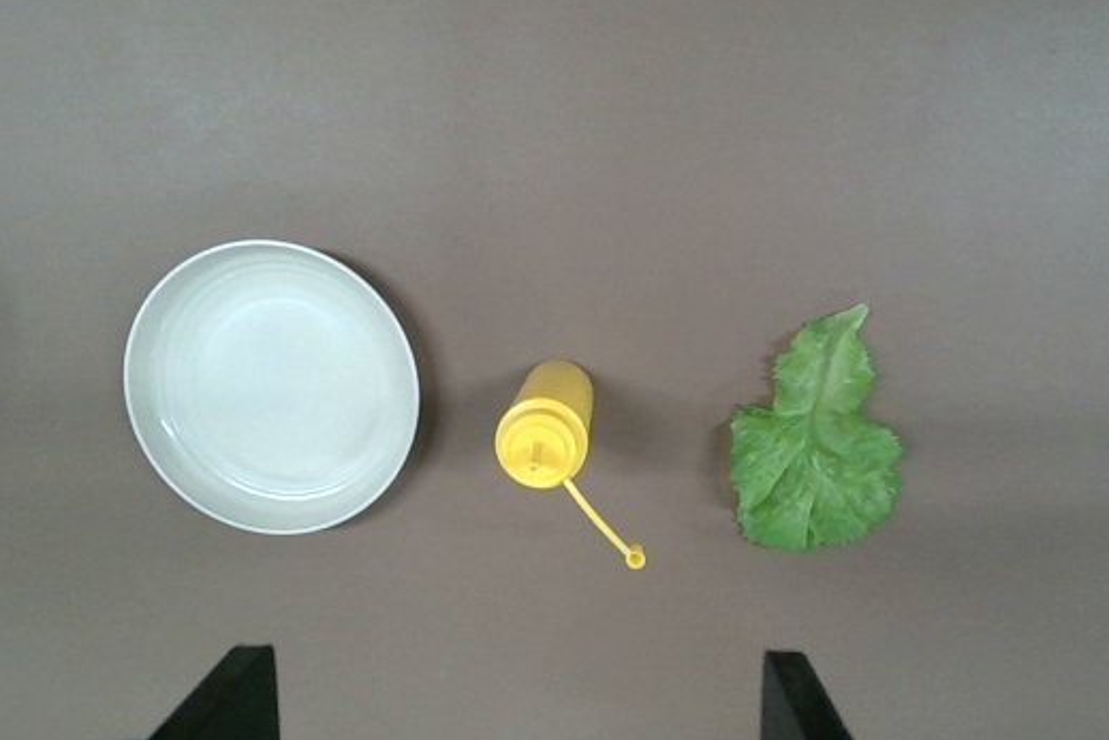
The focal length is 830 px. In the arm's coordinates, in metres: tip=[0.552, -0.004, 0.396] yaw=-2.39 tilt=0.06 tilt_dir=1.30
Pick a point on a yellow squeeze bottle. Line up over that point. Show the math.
Yellow squeeze bottle: at (545, 424)
Going straight down, the gripper lands at: (590, 374)
Offset right in the image: about -0.018 m
Offset up in the image: about -0.004 m
Image right, in the arm's axes = (cos(yaw), sin(yaw)) = (cos(-2.39), sin(-2.39)) = (-0.731, -0.683)
Image up, in the arm's axes = (-sin(yaw), cos(yaw)) = (0.683, -0.731)
Move = offset right * image right + offset up * image up = -0.018 * (-0.731, -0.683) + (-0.004) * (0.683, -0.731) = (0.010, 0.015) m
New position = tip + move = (0.552, -0.004) + (0.010, 0.015) = (0.562, 0.011) m
Length of the move = sqrt(0.010^2 + 0.015^2) = 0.018 m
Already lined up (within 0.02 m)? 0.018 < 0.02, so yes
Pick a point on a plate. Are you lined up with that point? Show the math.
Plate: at (270, 364)
Going straight down, the gripper lands at: (590, 374)
Offset right in the image: about -0.217 m
Offset up in the image: about 0.007 m
Image right, in the arm's axes = (cos(yaw), sin(yaw)) = (cos(-2.39), sin(-2.39)) = (-0.731, -0.683)
Image up, in the arm's axes = (-sin(yaw), cos(yaw)) = (0.683, -0.731)
Move = offset right * image right + offset up * image up = -0.217 * (-0.731, -0.683) + 0.007 * (0.683, -0.731) = (0.163, 0.143) m
New position = tip + move = (0.552, -0.004) + (0.163, 0.143) = (0.715, 0.139) m
Length of the move = sqrt(0.163^2 + 0.143^2) = 0.217 m
Lined up (within 0.02 m)? 0.217 >= 0.02, so no
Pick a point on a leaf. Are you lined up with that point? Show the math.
Leaf: at (813, 471)
Going straight down, the gripper lands at: (590, 374)
Offset right in the image: about 0.147 m
Offset up in the image: about -0.066 m
Image right, in the arm's axes = (cos(yaw), sin(yaw)) = (cos(-2.39), sin(-2.39)) = (-0.731, -0.683)
Image up, in the arm's axes = (-sin(yaw), cos(yaw)) = (0.683, -0.731)
Move = offset right * image right + offset up * image up = 0.147 * (-0.731, -0.683) + (-0.066) * (0.683, -0.731) = (-0.153, -0.052) m
New position = tip + move = (0.552, -0.004) + (-0.153, -0.052) = (0.399, -0.056) m
Length of the move = sqrt((-0.153)^2 + (-0.052)^2) = 0.162 m
Lined up (within 0.02 m)? 0.162 >= 0.02, so no
